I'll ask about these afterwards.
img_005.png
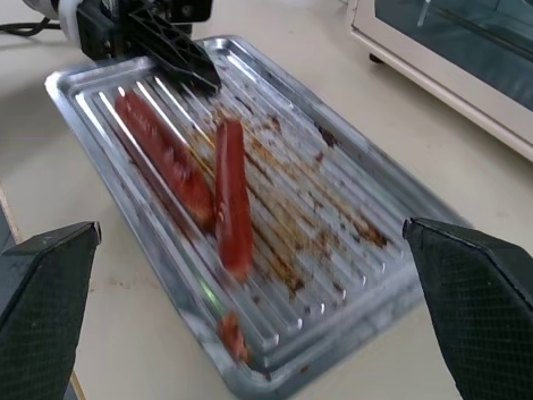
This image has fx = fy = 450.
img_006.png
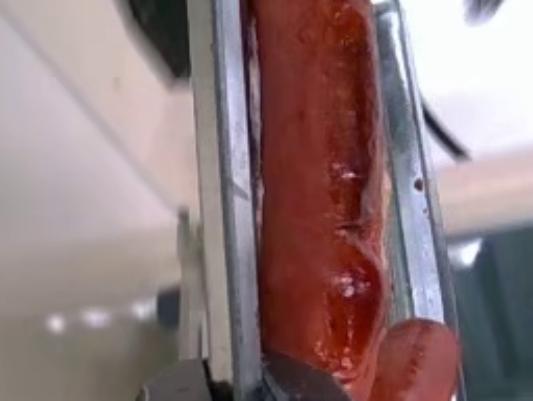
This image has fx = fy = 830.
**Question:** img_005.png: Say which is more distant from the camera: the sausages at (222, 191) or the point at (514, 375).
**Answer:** the sausages at (222, 191)

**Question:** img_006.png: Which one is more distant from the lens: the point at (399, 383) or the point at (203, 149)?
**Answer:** the point at (399, 383)

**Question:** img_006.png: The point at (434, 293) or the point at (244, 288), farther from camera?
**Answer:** the point at (434, 293)

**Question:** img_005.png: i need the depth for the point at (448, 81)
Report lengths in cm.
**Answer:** 35.5 cm

